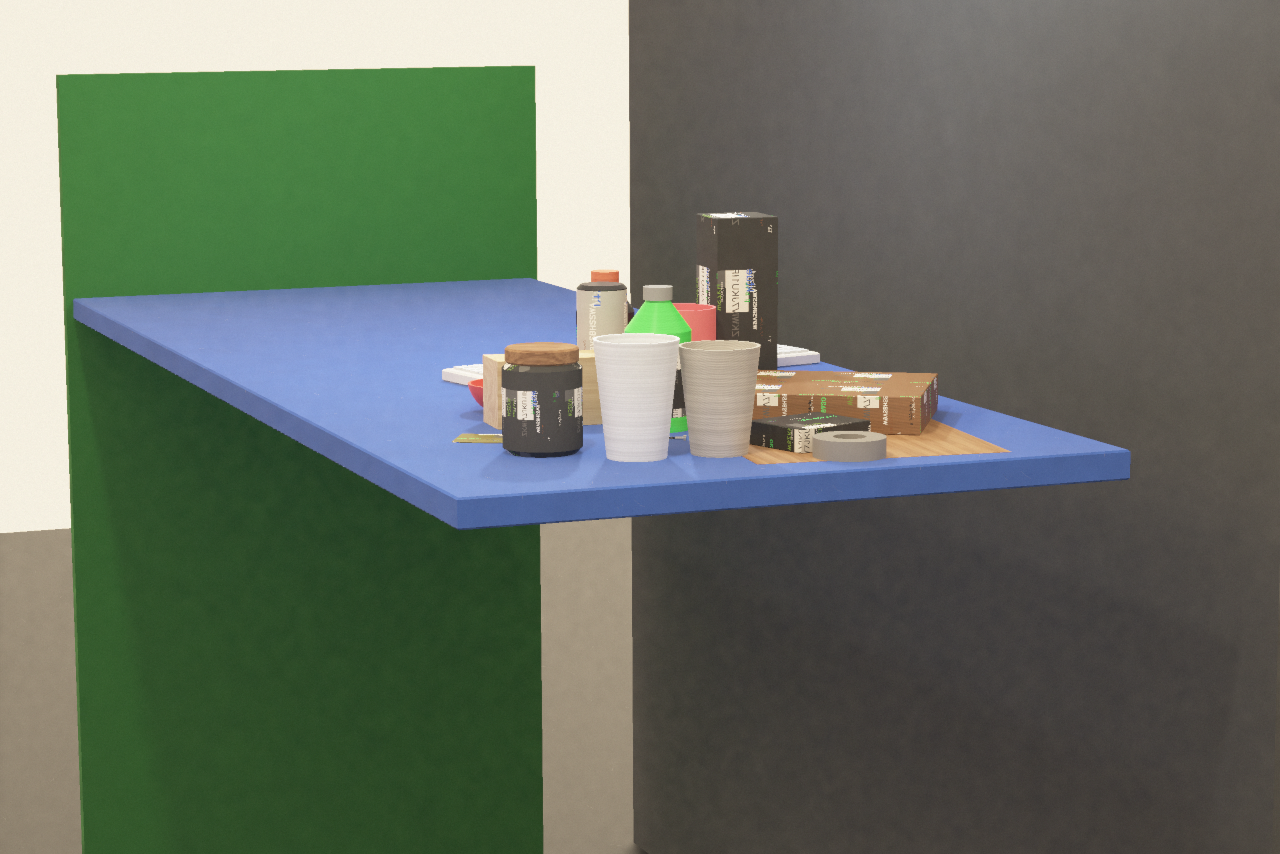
Prompt: I want to know how far the box located at (x=740, y=277) is from the camera.
A: 3.29 m
B: 7.93 m
C: 2.12 m
D: 5.11 m
Response: A

Prompt: Give the depth of the cup located at (x=636, y=393) relative to the camera.
A: 0.73 m
B: 2.92 m
C: 1.46 m
D: 0.37 m
Response: B

Prompt: What distance is the surface at (x=770, y=377) from the camera at?
A: 1.57 m
B: 3.23 m
C: 0.77 m
Response: B

Prompt: Is the surface at (x=705, y=418) in excess of 2 m from the lens?
A: Yes
B: No
Response: A

Prompt: What depth would a depth sensor at the camera report for the surface at (x=492, y=750)?
A: 0.97 m
B: 2.14 m
C: 4.69 m
D: 0.44 m
Response: C

Prompt: Give me the range from the camera to the surface at (x=557, y=533).
A: 3.02 m
B: 1.94 m
C: 4.73 m
D: 7.38 m
Response: D

Prompt: Which has the larger depth value, the surface at (x=442, y=546) or the surface at (x=676, y=341)?
A: the surface at (x=676, y=341)
B: the surface at (x=442, y=546)
Response: B

